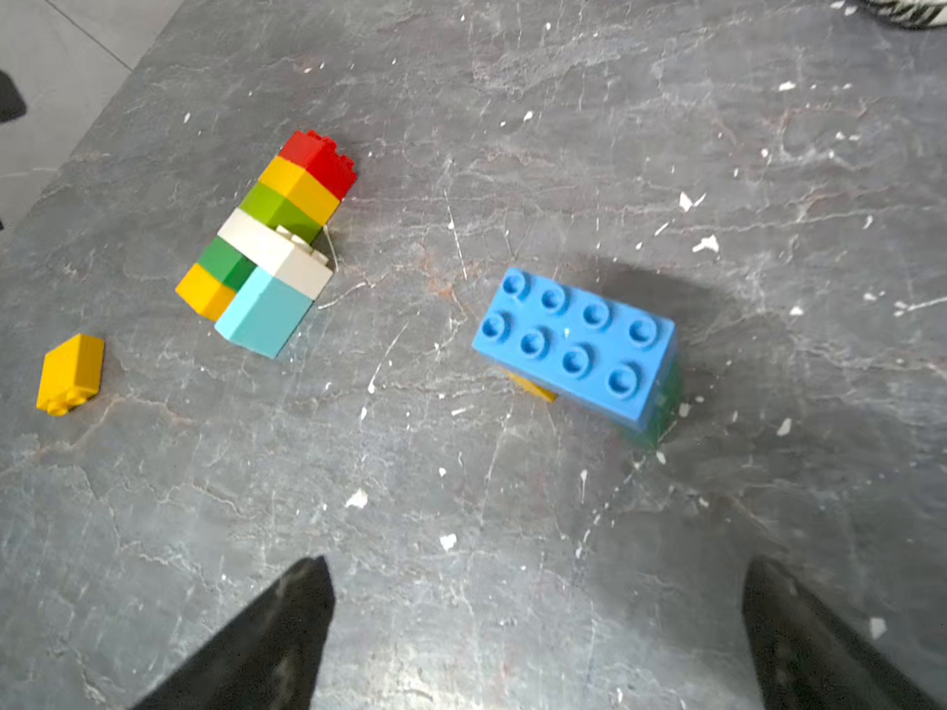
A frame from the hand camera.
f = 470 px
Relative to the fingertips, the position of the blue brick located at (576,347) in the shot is higher.
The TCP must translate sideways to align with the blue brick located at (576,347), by 0.9 cm to the right.
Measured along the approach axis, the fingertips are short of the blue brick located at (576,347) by 6.7 cm.
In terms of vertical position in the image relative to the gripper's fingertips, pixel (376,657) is further down.
